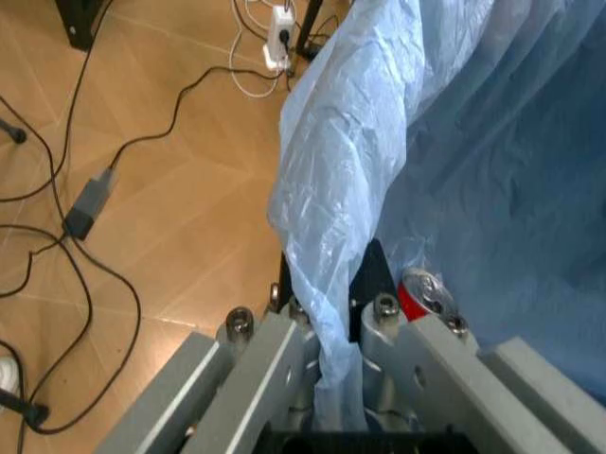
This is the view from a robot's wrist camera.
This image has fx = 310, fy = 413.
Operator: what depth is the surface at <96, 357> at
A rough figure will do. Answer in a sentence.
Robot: The camera sees the surface at <96, 357> at a depth of 744 mm.
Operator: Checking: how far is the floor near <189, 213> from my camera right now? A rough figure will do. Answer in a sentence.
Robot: The floor near <189, 213> sits 930 mm from the camera.
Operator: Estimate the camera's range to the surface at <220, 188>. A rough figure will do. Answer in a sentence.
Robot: The range from the camera to the surface at <220, 188> is 982 mm.
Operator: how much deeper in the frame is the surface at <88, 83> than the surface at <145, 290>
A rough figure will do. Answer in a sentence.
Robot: The distance from the camera to the surface at <88, 83> exceeds that to the surface at <145, 290> by 164 mm.
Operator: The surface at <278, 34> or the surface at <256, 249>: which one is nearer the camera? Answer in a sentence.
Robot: Comparing the surface at <278, 34> and the surface at <256, 249>, the smaller distance from the camera belongs to the surface at <256, 249>.
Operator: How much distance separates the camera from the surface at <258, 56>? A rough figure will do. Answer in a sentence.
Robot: The surface at <258, 56> has a depth from the camera of 1220 mm.
